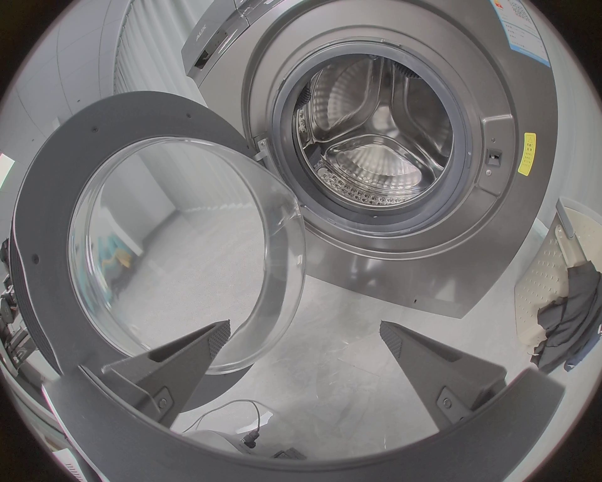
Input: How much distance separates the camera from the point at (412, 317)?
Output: That's 16.0 in.
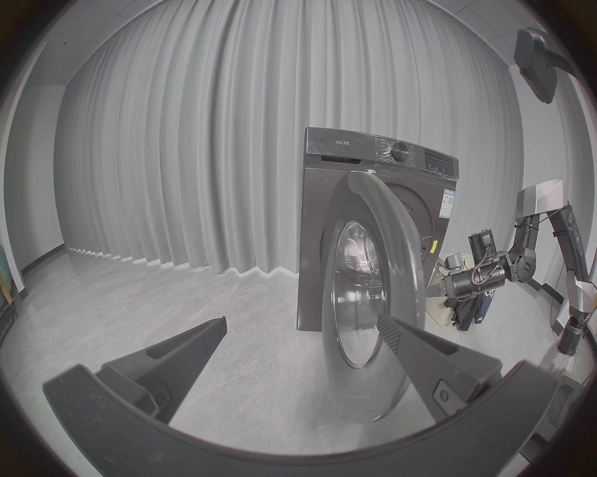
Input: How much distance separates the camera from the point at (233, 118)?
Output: That's 31.6 in.
